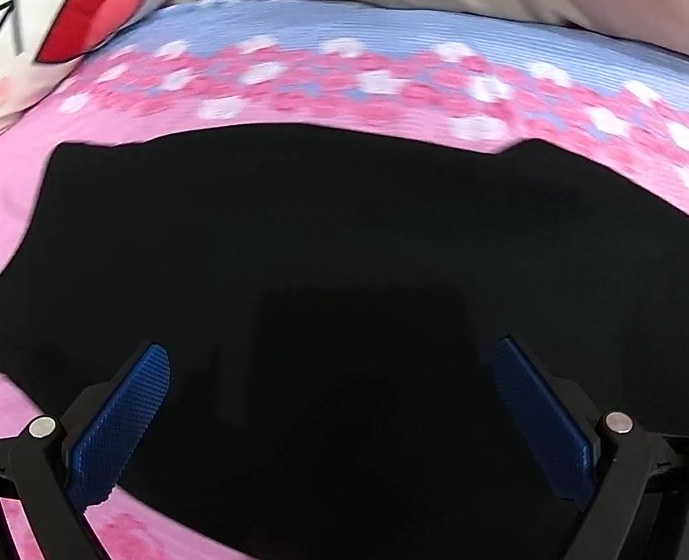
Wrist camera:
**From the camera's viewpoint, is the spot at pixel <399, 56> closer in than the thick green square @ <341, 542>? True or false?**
Not in frame.

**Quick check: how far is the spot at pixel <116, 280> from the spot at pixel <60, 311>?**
3.9 cm.

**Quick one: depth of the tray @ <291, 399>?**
Not in this picture.

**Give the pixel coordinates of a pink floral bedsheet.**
<21, 215>

